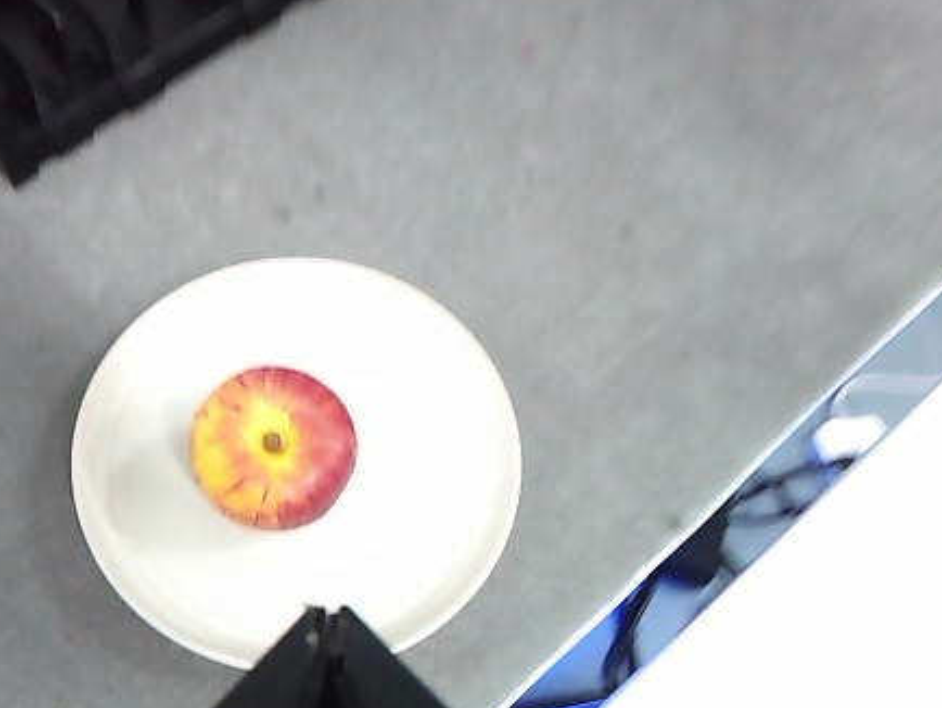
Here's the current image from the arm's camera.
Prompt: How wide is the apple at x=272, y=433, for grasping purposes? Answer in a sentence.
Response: The apple at x=272, y=433 measures 0.068 m across.

